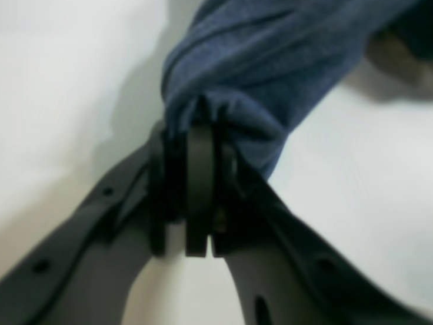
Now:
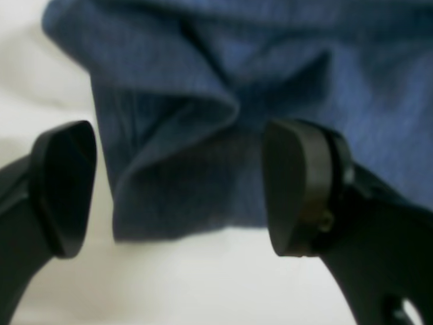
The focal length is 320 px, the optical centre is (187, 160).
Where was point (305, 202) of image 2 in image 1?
on the gripper
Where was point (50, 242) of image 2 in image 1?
on the gripper
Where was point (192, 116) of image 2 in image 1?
moved
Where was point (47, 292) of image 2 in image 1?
out of view
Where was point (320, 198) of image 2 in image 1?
on the gripper
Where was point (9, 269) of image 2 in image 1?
on the gripper
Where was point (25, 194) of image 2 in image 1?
on the gripper
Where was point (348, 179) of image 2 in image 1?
on the gripper
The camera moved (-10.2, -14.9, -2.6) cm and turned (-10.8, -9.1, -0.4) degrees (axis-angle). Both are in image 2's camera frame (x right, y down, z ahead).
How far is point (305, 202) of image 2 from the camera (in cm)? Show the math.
Same point in image 1: it moves with the camera, so can't triangulate
Depth by eye ≈ 7.8 cm
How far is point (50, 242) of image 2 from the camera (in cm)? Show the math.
Same point in image 1: it moves with the camera, so can't triangulate
Depth by eye ≈ 8.7 cm
